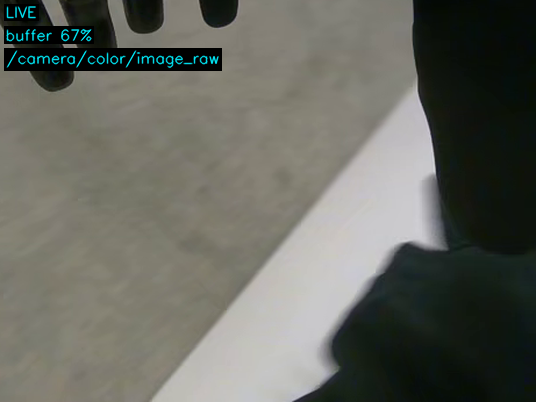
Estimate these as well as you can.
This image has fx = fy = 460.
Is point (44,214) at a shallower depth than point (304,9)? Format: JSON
{"value": true}

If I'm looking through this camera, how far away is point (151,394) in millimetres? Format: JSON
{"value_mm": 636}

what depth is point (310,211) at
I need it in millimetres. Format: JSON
{"value_mm": 760}

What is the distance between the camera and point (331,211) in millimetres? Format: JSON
{"value_mm": 722}

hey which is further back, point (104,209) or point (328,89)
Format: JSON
{"value": "point (328,89)"}

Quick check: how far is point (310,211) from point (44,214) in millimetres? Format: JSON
{"value_mm": 407}

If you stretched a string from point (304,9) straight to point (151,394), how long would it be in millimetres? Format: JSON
{"value_mm": 664}

